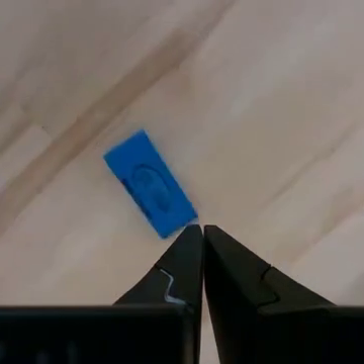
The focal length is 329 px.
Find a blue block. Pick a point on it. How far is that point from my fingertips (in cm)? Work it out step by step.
Where the fingertips would meet: pixel (208, 242), depth: about 11.0 cm
Blue block: pixel (151, 197), depth: about 14.2 cm
Forward = object depth - fingertip depth = 14.2 - 11.0 = 3.2 cm
Right of the fingertips: about -2.2 cm
Down from the fingertips: about -1.4 cm
Distance = sqrt(forward^2 + right^2 + down^2) = sqrt(3.2^2 + (-2.2)^2 + (-1.4)^2) = 4.1 cm
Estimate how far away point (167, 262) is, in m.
0.076
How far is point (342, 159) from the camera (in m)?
0.163
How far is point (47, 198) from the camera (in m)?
0.135
